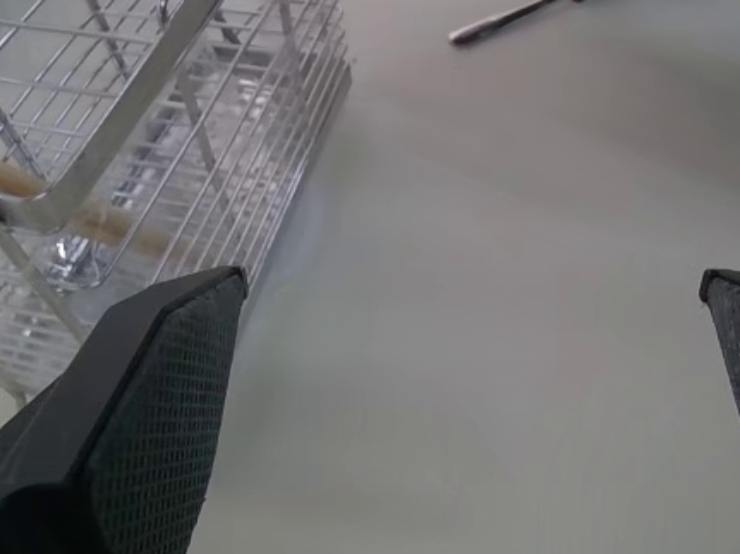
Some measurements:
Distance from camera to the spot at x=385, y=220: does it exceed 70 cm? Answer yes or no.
No.
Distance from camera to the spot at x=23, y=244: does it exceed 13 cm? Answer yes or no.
Yes.
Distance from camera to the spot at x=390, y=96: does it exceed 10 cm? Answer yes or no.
Yes.
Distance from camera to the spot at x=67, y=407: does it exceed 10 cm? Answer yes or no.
No.
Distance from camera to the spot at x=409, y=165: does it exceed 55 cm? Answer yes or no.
No.
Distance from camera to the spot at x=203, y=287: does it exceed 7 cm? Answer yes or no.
Yes.
